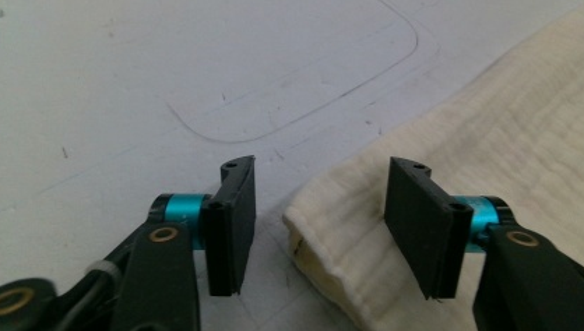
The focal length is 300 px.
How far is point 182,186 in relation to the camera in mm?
113

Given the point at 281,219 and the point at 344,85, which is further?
the point at 344,85

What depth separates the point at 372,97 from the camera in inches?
5.69

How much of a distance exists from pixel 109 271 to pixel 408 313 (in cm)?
7.8

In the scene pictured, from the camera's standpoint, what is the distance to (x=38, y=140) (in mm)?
118

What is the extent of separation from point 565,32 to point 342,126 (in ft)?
0.55

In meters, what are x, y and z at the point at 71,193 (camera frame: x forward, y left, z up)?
(0.108, 0.079, -0.010)

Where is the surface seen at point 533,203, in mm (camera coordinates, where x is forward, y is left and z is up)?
(121, -97, -15)

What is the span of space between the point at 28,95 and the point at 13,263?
7.4 cm

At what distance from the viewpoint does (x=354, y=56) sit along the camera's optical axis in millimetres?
159

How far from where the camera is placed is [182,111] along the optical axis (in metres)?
0.13

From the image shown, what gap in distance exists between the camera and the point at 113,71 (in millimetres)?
140

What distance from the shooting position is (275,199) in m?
0.11

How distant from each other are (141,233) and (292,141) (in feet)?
0.24

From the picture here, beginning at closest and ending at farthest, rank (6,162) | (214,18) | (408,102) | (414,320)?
(414,320) < (6,162) < (408,102) < (214,18)

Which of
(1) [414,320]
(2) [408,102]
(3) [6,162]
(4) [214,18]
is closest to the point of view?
(1) [414,320]

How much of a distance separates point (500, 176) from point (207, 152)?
0.12 meters

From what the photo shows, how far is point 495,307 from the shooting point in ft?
0.20

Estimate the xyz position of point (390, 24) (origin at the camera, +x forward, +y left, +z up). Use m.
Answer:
(0.176, -0.058, 0.082)

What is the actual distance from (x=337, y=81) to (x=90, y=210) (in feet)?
0.38

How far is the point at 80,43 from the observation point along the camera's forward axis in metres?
0.15

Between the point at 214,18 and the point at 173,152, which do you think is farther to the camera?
the point at 214,18

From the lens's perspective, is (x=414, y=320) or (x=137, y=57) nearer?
(x=414, y=320)
